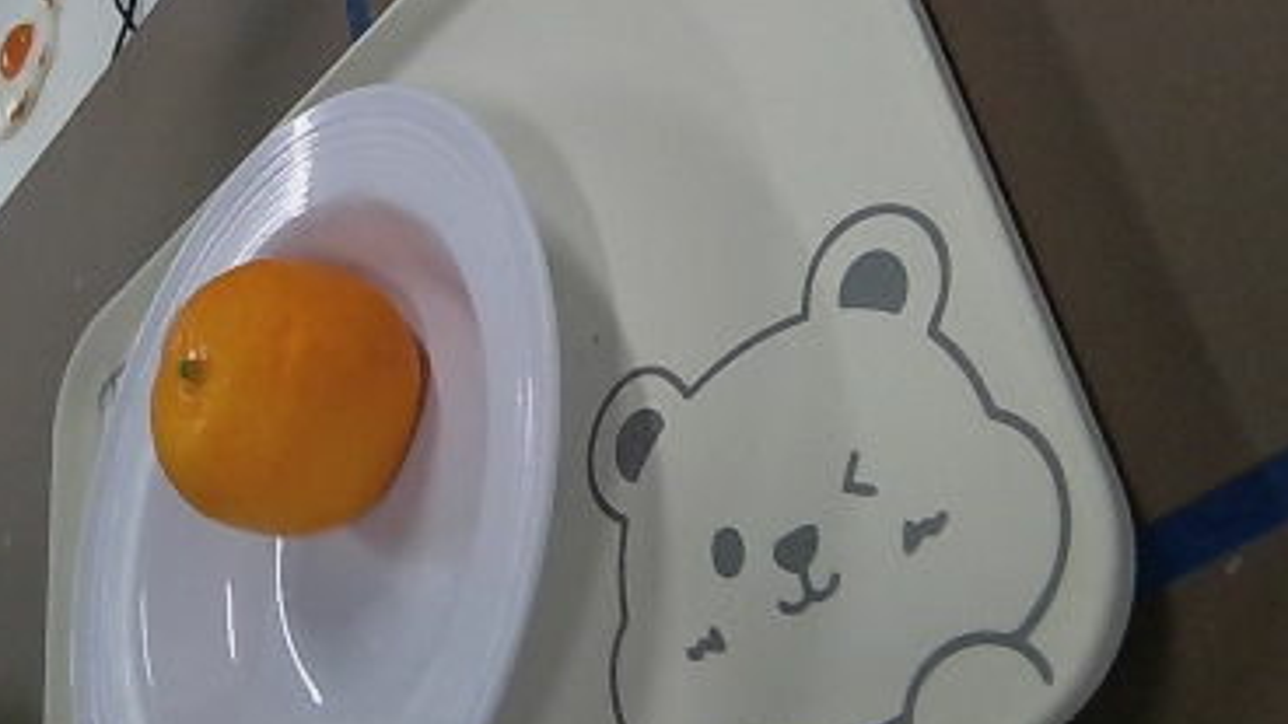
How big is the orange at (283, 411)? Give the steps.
Physical size ≈ 7.2 cm
Edges: (253, 530), (321, 262)
Size in the image = √((321 - 253)² + (530 - 262)²) = 276 px
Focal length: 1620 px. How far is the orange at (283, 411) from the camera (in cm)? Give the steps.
Distance from the camera = focal length · physical size / size in the image = 1620 · 7.2 / 276 = 42.3 cm
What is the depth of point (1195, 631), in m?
0.26
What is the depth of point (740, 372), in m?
0.35
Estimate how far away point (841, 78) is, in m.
0.35
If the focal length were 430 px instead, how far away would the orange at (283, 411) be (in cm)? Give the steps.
Distance from the camera = focal length · physical size / size in the image = 430 · 7.2 / 276 = 11.2 cm
